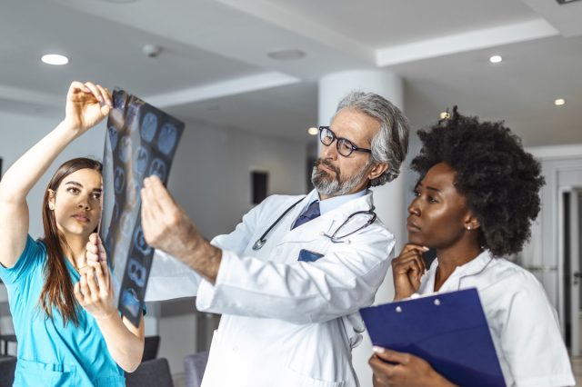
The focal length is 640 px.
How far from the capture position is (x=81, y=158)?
1.89 meters

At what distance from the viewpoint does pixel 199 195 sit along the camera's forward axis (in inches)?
308

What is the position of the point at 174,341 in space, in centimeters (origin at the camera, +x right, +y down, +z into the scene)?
(-116, 146, 636)

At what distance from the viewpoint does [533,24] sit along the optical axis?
4289mm

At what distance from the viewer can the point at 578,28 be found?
12.6 feet

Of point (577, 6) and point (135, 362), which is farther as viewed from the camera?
point (577, 6)

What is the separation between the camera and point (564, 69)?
16.8 ft

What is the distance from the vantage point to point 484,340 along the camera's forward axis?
4.08 ft

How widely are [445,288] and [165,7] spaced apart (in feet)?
9.01

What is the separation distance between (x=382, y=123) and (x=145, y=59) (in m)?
4.02

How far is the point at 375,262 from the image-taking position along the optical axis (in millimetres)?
1419

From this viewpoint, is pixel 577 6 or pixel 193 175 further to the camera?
pixel 193 175

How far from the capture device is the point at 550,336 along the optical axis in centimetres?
136

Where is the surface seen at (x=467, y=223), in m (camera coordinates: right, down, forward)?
(0.42, 0.07, 1.54)

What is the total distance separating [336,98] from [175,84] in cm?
186

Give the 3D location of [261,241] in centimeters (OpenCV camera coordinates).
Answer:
(-8, 13, 174)

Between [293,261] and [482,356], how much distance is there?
52 centimetres

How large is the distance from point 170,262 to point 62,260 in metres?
0.40

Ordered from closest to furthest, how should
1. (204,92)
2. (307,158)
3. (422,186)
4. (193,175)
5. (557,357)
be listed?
(557,357)
(422,186)
(204,92)
(193,175)
(307,158)

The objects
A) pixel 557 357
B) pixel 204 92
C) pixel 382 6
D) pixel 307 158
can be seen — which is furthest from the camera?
pixel 307 158

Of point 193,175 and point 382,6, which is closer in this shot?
point 382,6

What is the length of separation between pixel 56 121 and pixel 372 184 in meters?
6.63

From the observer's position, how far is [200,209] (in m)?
7.82
